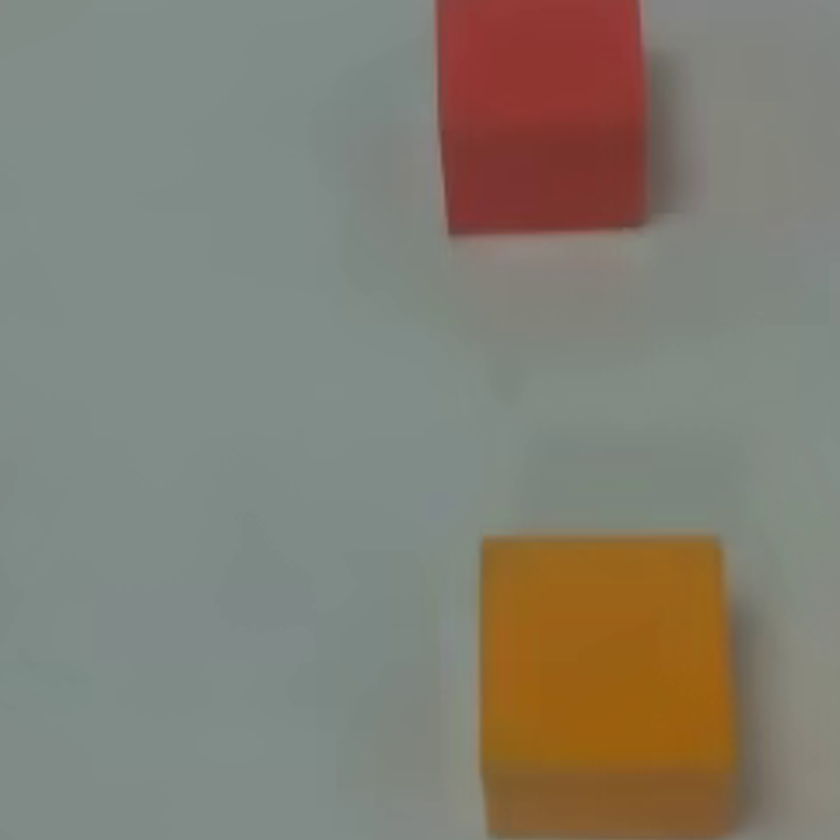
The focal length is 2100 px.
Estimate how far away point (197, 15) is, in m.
0.47
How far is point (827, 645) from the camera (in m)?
0.37
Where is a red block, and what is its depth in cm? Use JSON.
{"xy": [544, 75], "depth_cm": 40.1}
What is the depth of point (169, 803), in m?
0.37
